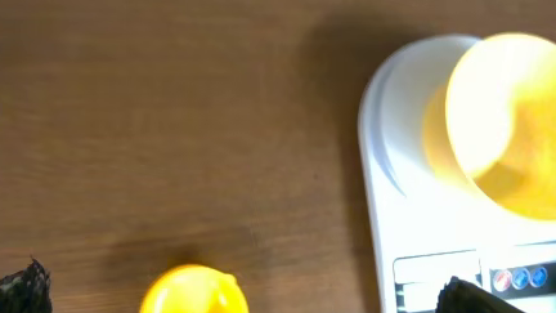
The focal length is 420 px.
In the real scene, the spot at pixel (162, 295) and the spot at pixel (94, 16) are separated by 0.209 metres, point to point.
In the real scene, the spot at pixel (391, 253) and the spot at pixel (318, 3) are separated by 0.206 metres, point to point.
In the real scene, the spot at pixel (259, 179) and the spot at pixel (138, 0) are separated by 0.167 metres, point to point.
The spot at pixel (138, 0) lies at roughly 0.314 metres from the camera.
